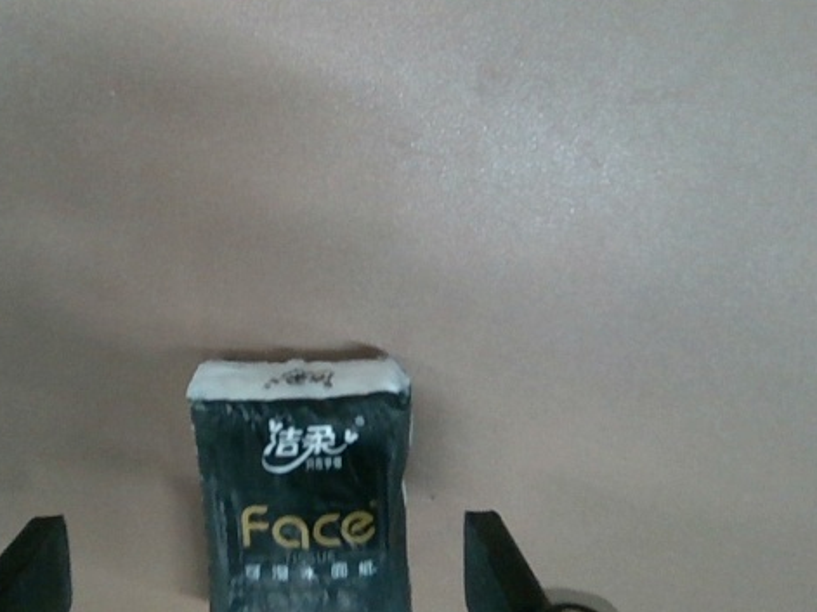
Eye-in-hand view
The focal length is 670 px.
Give the horizontal offset in the image from the fingertips to the black packet at (302, 526). Measure in centimeters.

0.9 centimetres right

Work out how far the black packet at (302, 526) is from the camera's viewpoint.
Options: 15.3 centimetres | 10.4 centimetres

15.3 centimetres

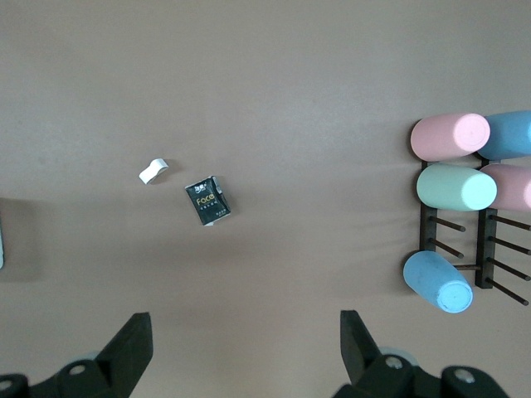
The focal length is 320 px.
Give the horizontal offset in the image from the fingertips to the white crumpled scrap.
Options: 17.9 centimetres right | 17.9 centimetres left

17.9 centimetres left

Work out how far the white crumpled scrap is from the camera's viewpoint.
Options: 54.3 centimetres | 142.5 centimetres | 88.0 centimetres

54.3 centimetres

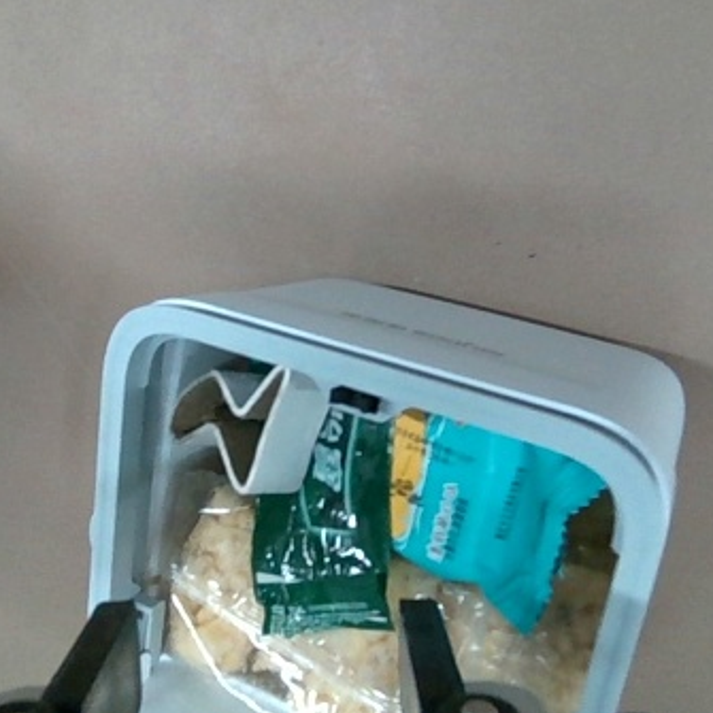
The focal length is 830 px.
Give the horizontal offset in the image from the fingertips to the white folded scrap at (258, 422). Measure in centimeters.

0.5 centimetres left

Work out how far the white folded scrap at (258, 422) is from the camera's viewpoint.
Options: 12.0 centimetres | 22.5 centimetres | 6.4 centimetres

22.5 centimetres

